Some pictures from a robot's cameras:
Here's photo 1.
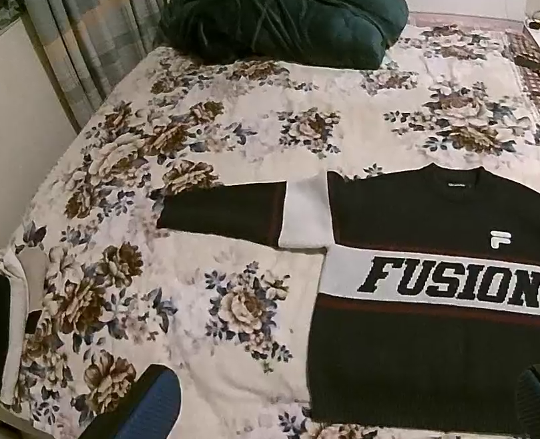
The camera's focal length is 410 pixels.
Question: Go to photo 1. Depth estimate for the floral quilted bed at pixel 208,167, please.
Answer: roughly 1.13m

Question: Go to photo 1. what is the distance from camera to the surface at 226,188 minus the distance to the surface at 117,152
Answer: roughly -0.20m

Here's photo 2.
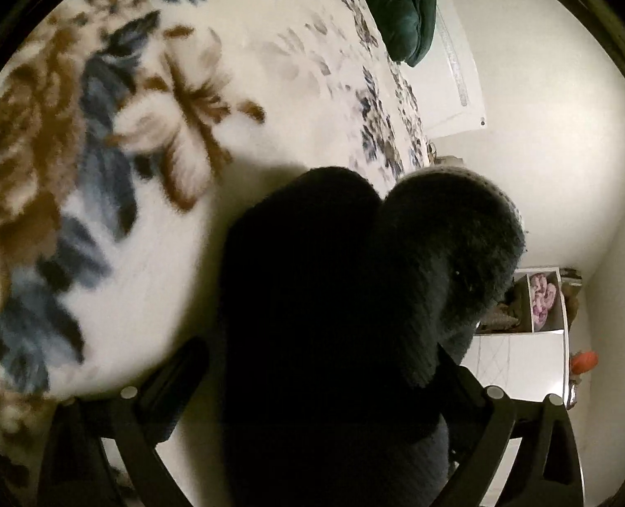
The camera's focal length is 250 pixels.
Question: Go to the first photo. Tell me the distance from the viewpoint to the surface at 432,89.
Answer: roughly 1.22m

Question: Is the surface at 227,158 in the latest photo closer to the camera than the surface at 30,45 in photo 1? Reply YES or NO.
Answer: YES

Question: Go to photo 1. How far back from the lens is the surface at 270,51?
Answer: roughly 1.43m

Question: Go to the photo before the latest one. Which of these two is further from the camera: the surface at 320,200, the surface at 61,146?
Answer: the surface at 61,146

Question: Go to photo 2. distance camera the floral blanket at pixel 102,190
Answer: roughly 0.05m

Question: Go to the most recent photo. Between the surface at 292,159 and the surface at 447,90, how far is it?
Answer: roughly 1.63m

